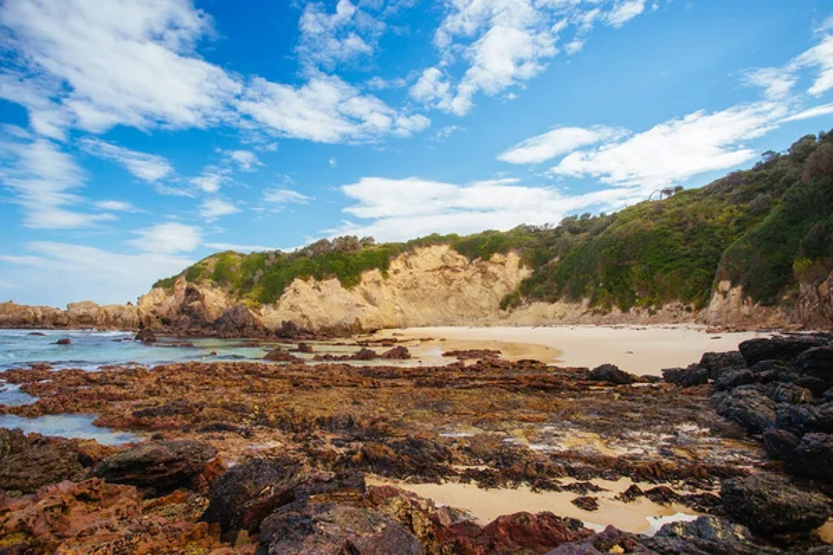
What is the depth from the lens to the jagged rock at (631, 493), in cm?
515.4
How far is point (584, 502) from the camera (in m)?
4.980
